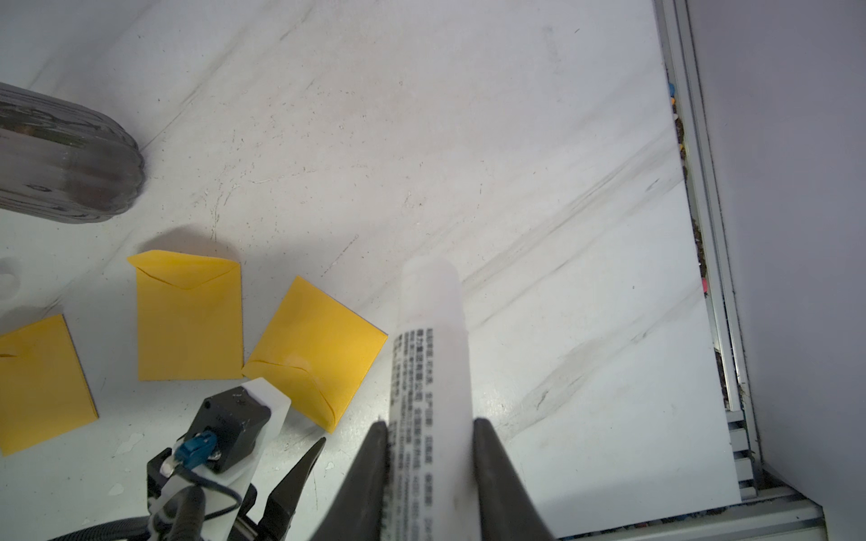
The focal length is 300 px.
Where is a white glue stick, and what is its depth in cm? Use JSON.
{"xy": [431, 489], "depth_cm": 6.9}
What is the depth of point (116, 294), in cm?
31.5
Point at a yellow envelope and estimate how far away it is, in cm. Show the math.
Location: (317, 350)
Opposite edges: (267, 326), (361, 381)
Apparent size = √((361 - 267)² + (381 - 326)²) = 109 px
Real size ≈ 11.0 cm
Depth = focal length × real size / apparent size = 300 × 11.0 / 109 = 30.3 cm
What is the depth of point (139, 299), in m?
0.314
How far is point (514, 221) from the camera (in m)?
0.307
